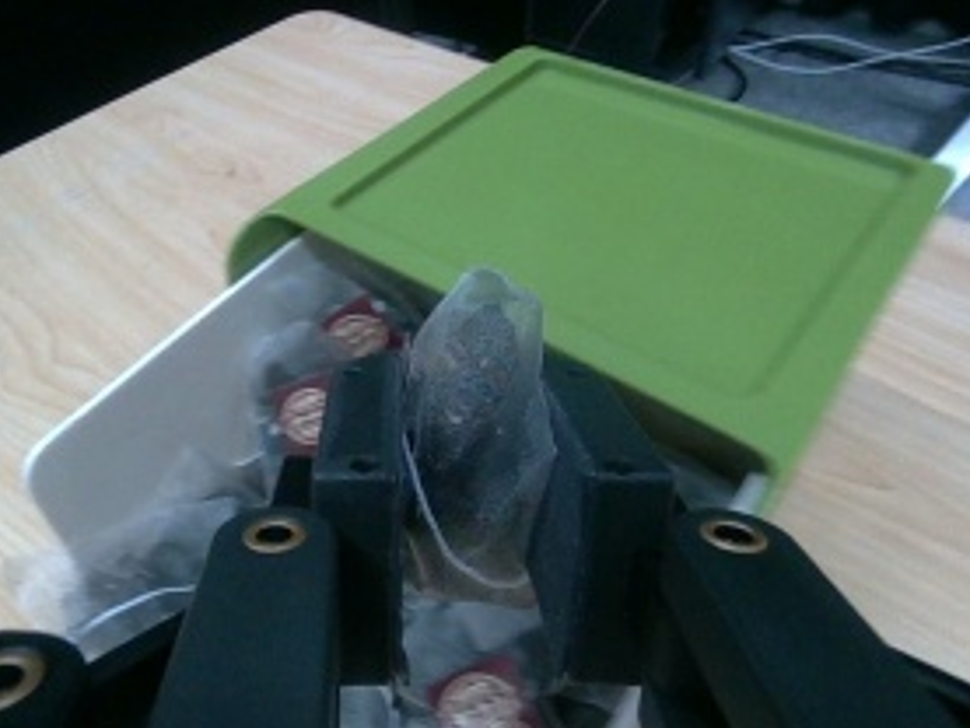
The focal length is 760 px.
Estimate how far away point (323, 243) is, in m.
0.21
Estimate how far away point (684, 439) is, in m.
0.16
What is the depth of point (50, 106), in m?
0.99
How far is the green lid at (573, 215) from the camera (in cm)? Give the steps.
Real size: about 13.5 cm
Edge pixels: (377, 142), (866, 324)
Size in the image = sqrt((866 - 377)^2 + (324 - 142)^2) = 522 px
Depth = focal length * real size / size in the image = 760 * 13.5 / 522 = 19.7 cm
